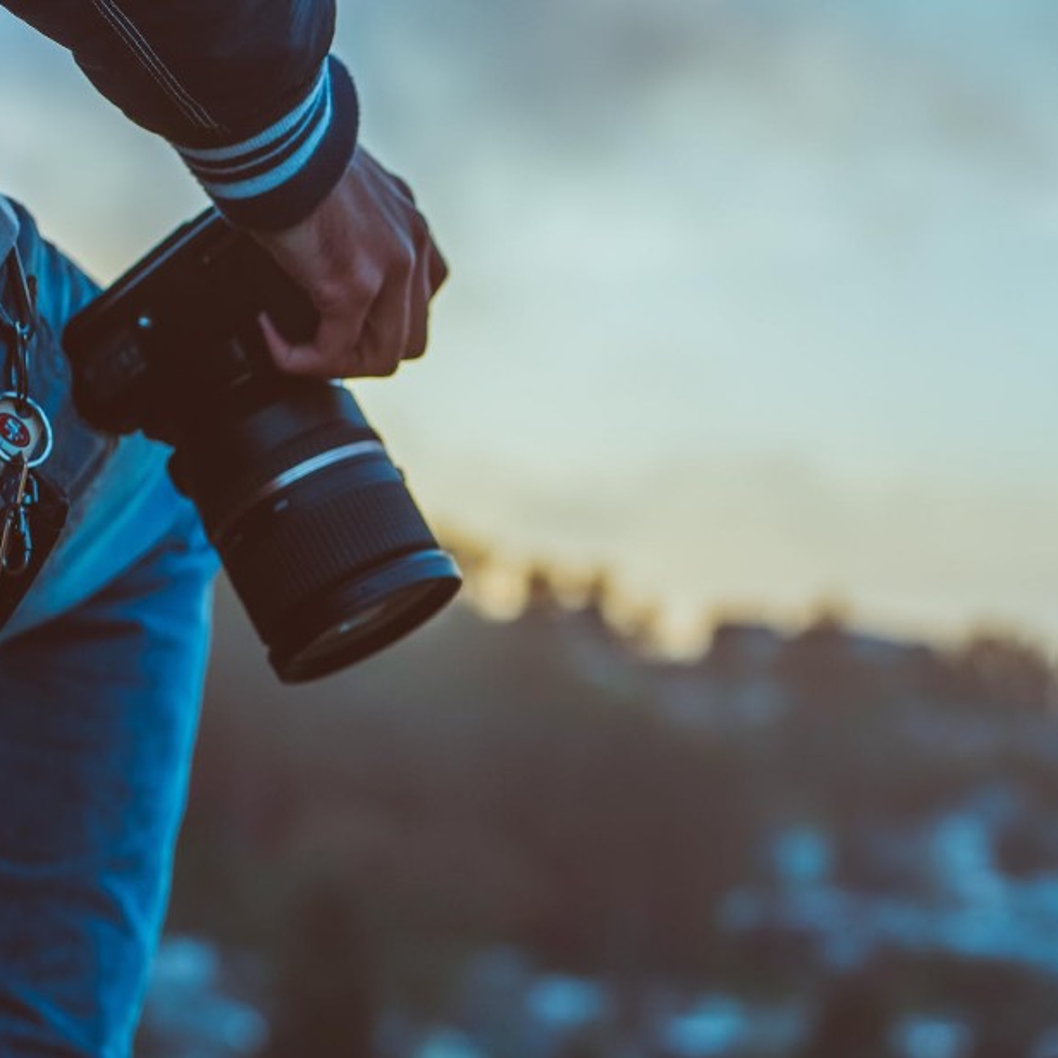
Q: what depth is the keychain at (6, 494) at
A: 0.919 meters
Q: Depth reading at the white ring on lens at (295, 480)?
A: 1.006 meters
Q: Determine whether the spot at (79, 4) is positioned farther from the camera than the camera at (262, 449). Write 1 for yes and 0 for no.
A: 0
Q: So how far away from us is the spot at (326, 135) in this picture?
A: 0.942 meters
